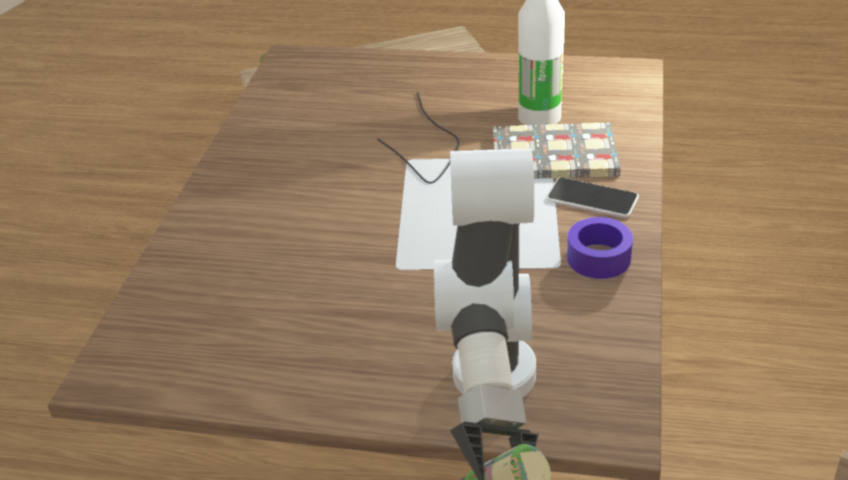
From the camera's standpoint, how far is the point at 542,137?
2.053m

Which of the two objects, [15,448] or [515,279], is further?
[15,448]

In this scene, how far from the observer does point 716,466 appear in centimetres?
246.9

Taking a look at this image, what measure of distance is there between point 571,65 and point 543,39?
0.337 metres

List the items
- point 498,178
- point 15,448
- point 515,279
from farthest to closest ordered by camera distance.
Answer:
point 15,448 → point 515,279 → point 498,178

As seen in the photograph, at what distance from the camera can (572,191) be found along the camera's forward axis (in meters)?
1.923

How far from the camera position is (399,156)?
205.7cm

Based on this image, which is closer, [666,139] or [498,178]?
[498,178]

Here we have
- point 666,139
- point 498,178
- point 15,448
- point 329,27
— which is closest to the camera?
point 498,178

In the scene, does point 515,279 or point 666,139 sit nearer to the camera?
point 515,279

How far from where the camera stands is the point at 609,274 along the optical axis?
1732 mm

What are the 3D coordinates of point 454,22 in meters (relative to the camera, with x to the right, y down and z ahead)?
(0.129, -0.921, 4.379)

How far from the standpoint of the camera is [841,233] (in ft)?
10.278

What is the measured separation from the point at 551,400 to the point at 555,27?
31.26 inches

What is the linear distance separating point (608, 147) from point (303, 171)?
23.59 inches

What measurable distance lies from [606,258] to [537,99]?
19.23 inches

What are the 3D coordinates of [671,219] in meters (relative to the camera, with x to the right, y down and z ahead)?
(0.774, -0.064, 3.232)

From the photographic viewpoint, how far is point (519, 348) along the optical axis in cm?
156.8

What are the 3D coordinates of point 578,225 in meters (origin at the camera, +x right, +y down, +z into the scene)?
(0.266, -0.025, 1.777)

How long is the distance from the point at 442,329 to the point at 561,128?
80.2 cm

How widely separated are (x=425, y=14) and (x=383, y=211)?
269.6 cm

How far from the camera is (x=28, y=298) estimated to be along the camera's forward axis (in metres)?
3.097

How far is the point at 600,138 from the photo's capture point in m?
2.038
